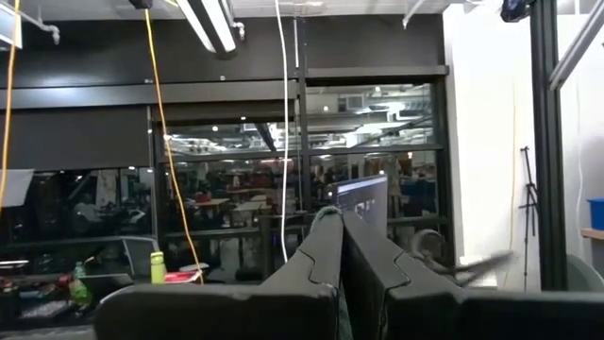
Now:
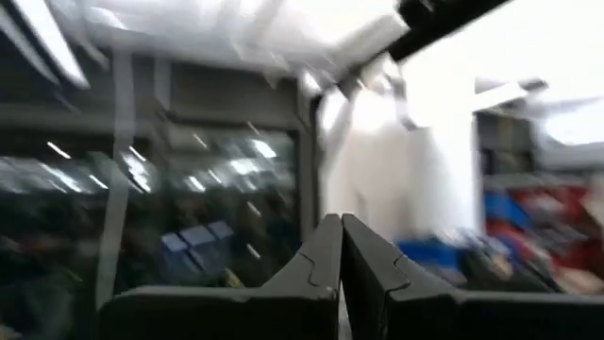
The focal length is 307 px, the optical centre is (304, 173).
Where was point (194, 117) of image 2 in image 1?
[327, 75]
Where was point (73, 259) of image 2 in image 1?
[235, 216]
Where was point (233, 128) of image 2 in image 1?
[365, 84]
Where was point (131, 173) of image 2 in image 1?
[272, 138]
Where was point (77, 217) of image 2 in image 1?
[235, 180]
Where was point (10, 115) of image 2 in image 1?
[180, 95]
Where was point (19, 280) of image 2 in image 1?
[200, 232]
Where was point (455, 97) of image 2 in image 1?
out of view
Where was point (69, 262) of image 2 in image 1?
[232, 219]
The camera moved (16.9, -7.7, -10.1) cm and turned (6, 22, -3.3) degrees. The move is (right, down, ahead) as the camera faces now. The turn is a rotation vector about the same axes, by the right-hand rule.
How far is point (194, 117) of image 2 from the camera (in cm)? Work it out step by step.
Match in image 1: (327, 75)
Lens distortion: small
Without the rotation = (327, 75) rotated by (-6, -22, 3.3) degrees = (212, 104)
Shift in x = 212 - 194 = 18 px
Pixels from centre = 212 - 304 = -92 px
Depth = (focal length × move right - pixels from centre × move ahead) / shift = (307 × 16.9 - (-92) × (-10.1)) / 18 = (5188.3 - 929.2) / 18 = 4259.1 / 18 = 236.6 cm
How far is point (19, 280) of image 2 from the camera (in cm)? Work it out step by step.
Match in image 1: (200, 232)
Lens distortion: small
Without the rotation = (200, 232) rotated by (-6, -22, 3.3) degrees = (28, 275)
Shift in x = 28 - 19 = 9 px, too small to triangulate
Depth by eye ≈ 202.6 cm
